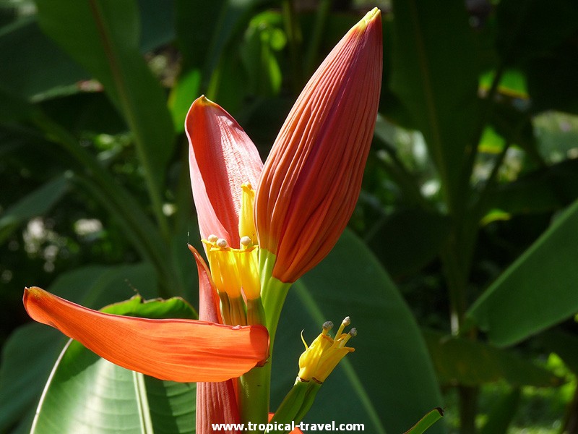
> camera to the small yellow floret seen at <324, 353> distance pls
43.5 centimeters
> I need the actual distance from the spot at <240, 158> to the small yellow floret seen at <324, 353>, not the on-screen one.
10.4 centimeters
> Tell me: the spot at <240, 158> or the spot at <332, 94>, which is nearer the camera?
the spot at <332, 94>
> If I drew a straight line from the spot at <240, 210> to the spot at <332, 94>, how long would it be?
8.0 centimeters
> From the camera, how far is the spot at <240, 210>?
45.2 centimeters
> How much distance separates the camera from the spot at <365, 103>?
40.5 centimeters
